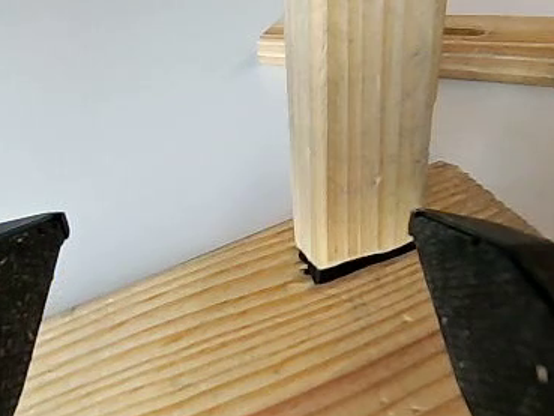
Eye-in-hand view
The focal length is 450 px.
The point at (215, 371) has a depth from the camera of 13 cm.
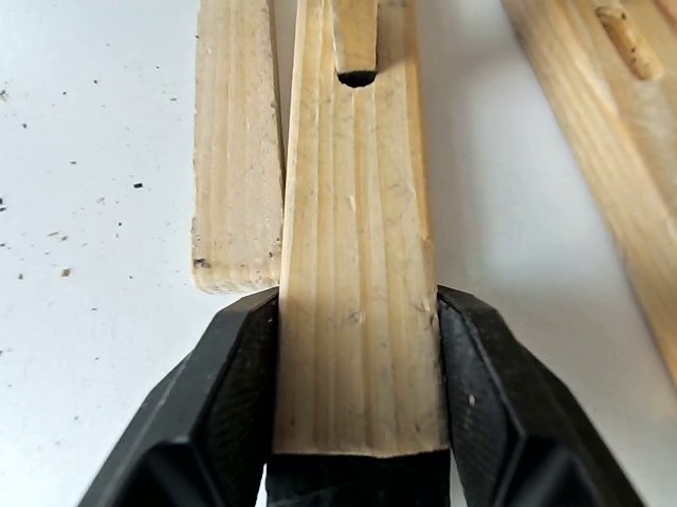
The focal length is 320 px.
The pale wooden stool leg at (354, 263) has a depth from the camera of 8 cm.
